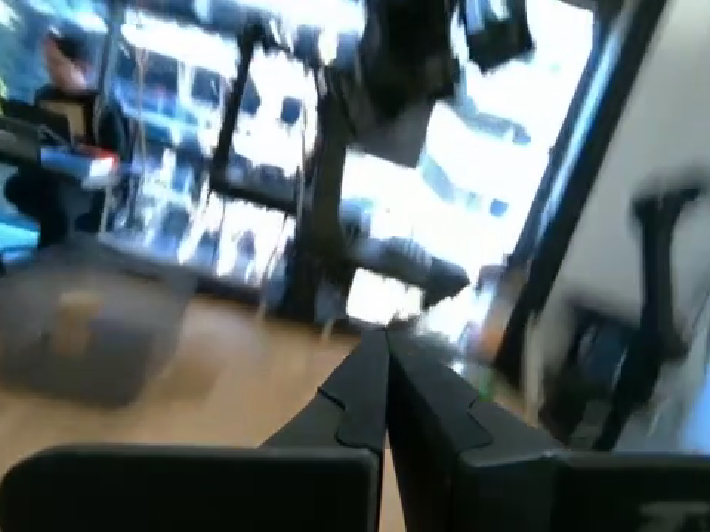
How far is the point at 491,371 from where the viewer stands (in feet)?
2.74

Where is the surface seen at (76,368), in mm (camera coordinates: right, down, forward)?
(-248, 91, 414)

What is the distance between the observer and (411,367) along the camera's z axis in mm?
85

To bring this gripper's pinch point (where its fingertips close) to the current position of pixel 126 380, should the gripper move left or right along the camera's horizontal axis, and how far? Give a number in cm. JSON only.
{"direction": "left", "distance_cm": 21.5}

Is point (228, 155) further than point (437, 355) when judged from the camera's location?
Yes

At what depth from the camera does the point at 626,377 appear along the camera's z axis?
861 millimetres

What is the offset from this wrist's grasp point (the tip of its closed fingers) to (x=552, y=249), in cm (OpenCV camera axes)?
(31.1, -4.7, 66.9)

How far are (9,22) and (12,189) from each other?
1515mm

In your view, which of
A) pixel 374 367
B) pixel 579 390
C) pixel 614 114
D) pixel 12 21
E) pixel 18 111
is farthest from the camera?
pixel 12 21

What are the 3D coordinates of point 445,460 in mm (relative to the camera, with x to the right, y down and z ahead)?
(12, 25, 62)

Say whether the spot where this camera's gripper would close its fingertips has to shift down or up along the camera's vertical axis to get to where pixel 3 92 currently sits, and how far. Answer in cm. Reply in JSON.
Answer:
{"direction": "up", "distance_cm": 85.1}

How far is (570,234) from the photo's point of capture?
0.77 meters

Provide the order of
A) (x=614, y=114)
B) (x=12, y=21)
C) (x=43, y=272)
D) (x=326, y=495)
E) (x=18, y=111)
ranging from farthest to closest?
(x=12, y=21) → (x=18, y=111) → (x=614, y=114) → (x=43, y=272) → (x=326, y=495)

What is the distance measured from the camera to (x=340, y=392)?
7.4cm

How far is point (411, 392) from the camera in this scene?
7.8cm

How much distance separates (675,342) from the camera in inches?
32.58

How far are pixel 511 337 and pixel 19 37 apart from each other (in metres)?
3.60

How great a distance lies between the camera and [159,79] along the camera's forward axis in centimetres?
296.4

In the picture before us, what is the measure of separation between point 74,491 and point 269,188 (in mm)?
1298

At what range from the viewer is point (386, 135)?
0.49 metres

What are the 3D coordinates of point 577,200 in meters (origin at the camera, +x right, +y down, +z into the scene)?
(0.350, -0.103, 0.760)

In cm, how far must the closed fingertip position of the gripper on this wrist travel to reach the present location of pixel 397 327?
71.4

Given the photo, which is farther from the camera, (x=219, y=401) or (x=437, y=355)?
(x=437, y=355)

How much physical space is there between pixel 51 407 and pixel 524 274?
683mm

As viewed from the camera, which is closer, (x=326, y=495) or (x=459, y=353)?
(x=326, y=495)

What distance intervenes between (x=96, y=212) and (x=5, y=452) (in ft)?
6.95

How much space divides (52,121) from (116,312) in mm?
2046
